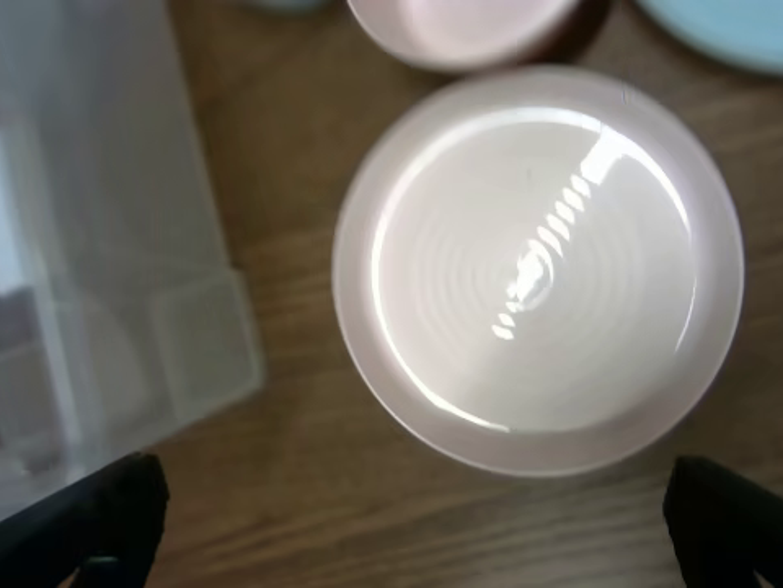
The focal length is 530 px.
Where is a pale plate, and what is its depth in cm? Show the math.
Location: (537, 247)
Edges: (339, 315), (738, 231)
Size in the image = √((738 − 339)² + (315 − 231)²) = 408 px
True size ≈ 19.4 cm
Distance from the camera = focal length × true size ÷ size in the image = 530 × 19.4 ÷ 408 = 25.2 cm
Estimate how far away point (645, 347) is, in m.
0.244
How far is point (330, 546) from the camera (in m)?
0.307
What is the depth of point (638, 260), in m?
0.243
